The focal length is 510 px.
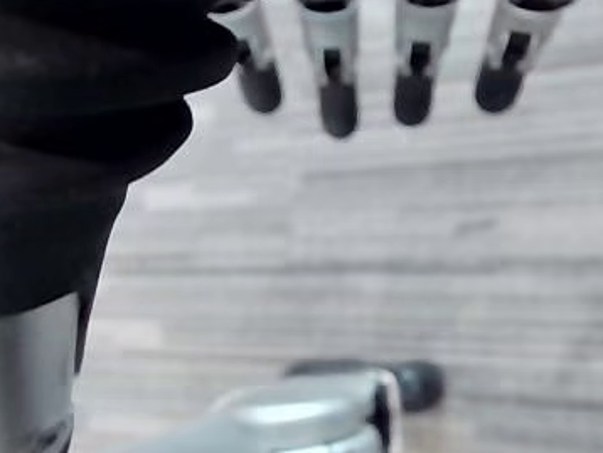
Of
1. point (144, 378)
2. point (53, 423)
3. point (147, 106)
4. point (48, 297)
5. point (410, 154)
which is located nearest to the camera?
point (147, 106)

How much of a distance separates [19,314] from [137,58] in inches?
2.43

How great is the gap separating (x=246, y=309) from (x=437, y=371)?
249 millimetres

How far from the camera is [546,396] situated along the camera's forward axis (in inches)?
19.77

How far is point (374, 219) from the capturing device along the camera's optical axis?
602 mm

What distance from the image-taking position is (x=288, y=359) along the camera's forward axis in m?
0.633

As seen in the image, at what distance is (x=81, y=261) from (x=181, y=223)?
0.644 meters

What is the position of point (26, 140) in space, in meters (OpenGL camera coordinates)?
(-0.030, 0.010, -0.062)

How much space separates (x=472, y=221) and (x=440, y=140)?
10.3 cm

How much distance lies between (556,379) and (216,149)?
505mm

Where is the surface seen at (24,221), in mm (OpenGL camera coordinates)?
(-36, 1, -73)

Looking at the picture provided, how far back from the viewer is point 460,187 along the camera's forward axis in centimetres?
55.9

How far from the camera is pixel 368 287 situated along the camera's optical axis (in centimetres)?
59.8

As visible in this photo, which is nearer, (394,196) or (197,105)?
(394,196)

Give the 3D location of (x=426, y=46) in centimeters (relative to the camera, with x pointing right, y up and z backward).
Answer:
(3.8, 5.6, -14.9)

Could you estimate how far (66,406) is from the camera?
15.1cm

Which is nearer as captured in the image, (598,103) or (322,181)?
(598,103)

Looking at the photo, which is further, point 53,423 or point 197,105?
point 197,105

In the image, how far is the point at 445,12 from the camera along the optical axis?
5.31 inches

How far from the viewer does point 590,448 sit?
481mm

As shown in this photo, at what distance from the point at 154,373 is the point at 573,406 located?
512 millimetres

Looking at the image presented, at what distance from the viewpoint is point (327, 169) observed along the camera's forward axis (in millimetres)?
636

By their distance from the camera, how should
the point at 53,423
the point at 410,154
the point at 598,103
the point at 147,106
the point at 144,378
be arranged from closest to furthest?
the point at 147,106
the point at 53,423
the point at 598,103
the point at 410,154
the point at 144,378
